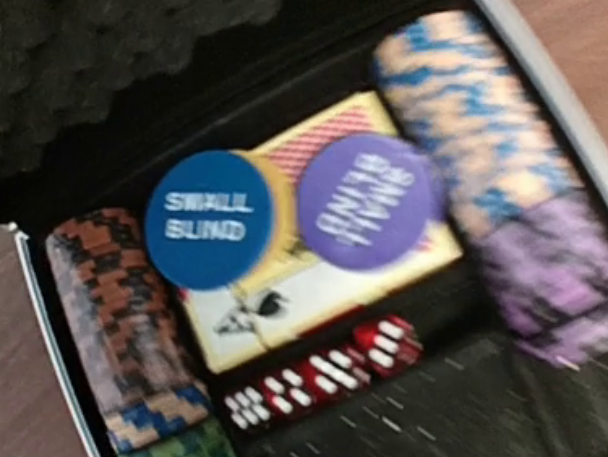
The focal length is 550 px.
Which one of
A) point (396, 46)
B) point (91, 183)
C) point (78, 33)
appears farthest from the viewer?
point (91, 183)

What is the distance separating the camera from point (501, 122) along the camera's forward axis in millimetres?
155

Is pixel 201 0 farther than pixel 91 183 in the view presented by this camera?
No

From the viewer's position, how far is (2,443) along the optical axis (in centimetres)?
22.8

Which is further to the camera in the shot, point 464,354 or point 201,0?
point 464,354

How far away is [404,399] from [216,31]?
0.467ft

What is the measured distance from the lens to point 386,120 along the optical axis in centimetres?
18.5

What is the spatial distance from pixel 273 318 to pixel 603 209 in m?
0.114

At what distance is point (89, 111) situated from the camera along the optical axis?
18.3 centimetres

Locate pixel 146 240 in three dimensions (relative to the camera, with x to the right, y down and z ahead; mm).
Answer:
(-58, 4, 196)

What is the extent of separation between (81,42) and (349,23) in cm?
8.7

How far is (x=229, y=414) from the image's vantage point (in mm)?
182

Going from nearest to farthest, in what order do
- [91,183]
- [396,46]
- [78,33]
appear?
1. [78,33]
2. [396,46]
3. [91,183]

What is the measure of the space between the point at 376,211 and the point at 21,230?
0.459 feet

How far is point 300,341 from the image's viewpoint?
0.183 m

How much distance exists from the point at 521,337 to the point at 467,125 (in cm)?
6.6

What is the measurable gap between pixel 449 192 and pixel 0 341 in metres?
0.218

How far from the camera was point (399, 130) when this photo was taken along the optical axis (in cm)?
18.3

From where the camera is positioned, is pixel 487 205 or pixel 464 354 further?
pixel 464 354

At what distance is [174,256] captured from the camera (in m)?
0.183

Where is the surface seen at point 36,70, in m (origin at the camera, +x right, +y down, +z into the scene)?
(-0.078, -0.048, 0.144)

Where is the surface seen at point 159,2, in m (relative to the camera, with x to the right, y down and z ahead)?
(-0.042, -0.066, 0.147)

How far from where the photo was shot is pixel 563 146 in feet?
0.544
